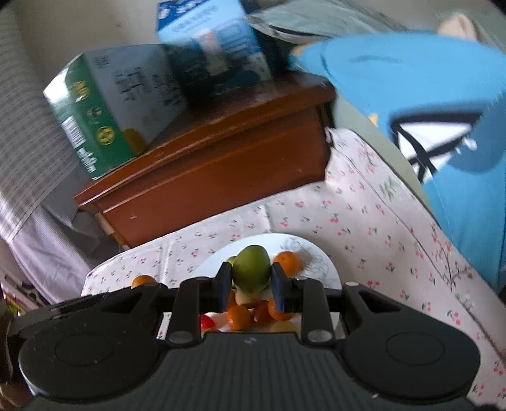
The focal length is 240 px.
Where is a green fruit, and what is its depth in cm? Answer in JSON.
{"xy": [252, 263], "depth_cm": 13.7}
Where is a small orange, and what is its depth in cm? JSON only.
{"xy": [288, 260], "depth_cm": 26.9}
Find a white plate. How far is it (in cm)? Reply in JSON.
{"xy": [318, 267], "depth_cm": 26.3}
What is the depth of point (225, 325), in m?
0.255
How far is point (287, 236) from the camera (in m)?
0.316
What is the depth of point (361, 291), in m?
0.079
